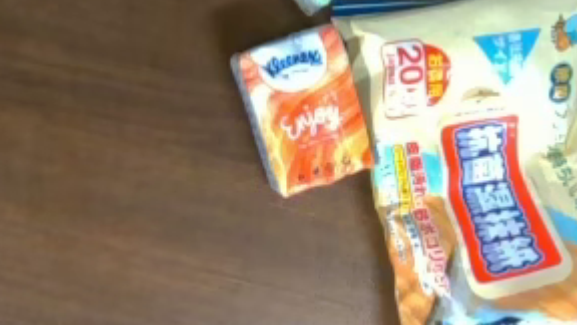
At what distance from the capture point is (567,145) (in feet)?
1.20

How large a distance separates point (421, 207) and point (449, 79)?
0.07m

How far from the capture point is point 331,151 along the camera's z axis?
333mm

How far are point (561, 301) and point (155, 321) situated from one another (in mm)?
205

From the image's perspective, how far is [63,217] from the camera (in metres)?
0.32

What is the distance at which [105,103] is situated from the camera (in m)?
0.33

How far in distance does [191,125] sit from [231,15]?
0.06 meters

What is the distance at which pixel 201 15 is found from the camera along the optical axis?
1.105 feet

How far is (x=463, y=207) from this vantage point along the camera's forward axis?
35.3cm

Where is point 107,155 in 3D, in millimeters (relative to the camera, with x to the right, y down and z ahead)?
(-94, -4, 328)

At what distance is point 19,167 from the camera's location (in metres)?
0.32

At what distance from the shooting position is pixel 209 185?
34.3 cm

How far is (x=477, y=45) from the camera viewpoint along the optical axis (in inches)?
13.43

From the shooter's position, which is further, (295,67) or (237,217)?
(237,217)

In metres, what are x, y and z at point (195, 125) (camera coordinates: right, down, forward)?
(-0.050, -0.019, 0.339)

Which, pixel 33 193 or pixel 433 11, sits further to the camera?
pixel 433 11

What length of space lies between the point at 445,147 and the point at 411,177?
0.075ft

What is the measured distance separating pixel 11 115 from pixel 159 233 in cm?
9.8

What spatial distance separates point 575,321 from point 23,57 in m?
0.30

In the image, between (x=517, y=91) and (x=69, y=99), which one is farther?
(x=517, y=91)

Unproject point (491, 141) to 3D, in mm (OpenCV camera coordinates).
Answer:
(103, -11, 355)
